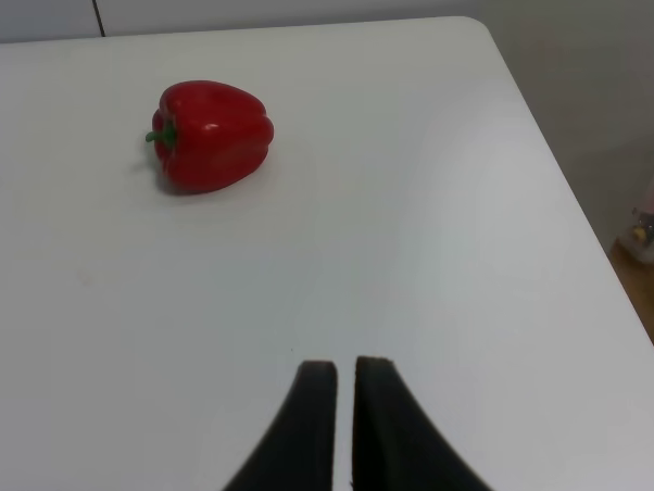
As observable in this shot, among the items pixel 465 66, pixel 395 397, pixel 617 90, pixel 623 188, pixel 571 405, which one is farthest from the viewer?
pixel 623 188

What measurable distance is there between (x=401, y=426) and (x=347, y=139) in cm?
49.5

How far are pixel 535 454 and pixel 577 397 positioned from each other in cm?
5.1

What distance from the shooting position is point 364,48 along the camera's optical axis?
2.163 feet

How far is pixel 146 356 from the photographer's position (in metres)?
0.430

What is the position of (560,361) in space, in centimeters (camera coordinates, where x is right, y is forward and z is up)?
(15.3, 43.3, -7.6)

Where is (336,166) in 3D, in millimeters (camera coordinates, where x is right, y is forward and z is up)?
(8, 550, 66)

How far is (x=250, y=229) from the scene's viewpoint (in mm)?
503

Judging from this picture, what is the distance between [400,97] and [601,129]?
0.430 m

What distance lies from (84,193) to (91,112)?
10.0cm

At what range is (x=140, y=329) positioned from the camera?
1.452 feet

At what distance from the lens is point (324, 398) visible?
99 mm

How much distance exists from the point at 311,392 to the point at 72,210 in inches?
17.92

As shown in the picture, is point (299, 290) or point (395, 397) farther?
point (299, 290)

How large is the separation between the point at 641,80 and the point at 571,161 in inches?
6.01

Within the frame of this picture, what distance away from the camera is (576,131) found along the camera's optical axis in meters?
0.905

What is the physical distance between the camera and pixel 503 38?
742 millimetres

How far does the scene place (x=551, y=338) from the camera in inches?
17.51

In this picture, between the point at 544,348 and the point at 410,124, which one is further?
the point at 410,124

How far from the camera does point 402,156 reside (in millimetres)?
560

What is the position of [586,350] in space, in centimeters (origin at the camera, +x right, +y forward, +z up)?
(17.2, 43.8, -7.0)

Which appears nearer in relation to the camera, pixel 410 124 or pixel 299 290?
pixel 299 290

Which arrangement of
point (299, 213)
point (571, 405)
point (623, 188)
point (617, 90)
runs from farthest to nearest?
point (623, 188)
point (617, 90)
point (299, 213)
point (571, 405)
